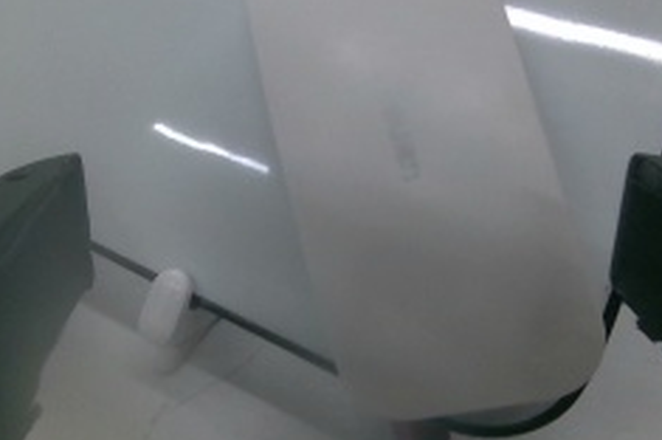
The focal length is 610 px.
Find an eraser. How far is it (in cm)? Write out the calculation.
Pixel: (421, 142)
Opposite edges: (287, 192), (537, 114)
Apparent size = sqrt((537 - 287)^2 + (192 - 114)^2) = 262 px
Physical size ≈ 7.0 cm
Distance from the camera = focal length * physical size / apparent size = 610 * 7.0 / 262 = 16.3 cm
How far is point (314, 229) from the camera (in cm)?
17.1
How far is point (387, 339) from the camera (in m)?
0.162
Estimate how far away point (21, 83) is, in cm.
21.0
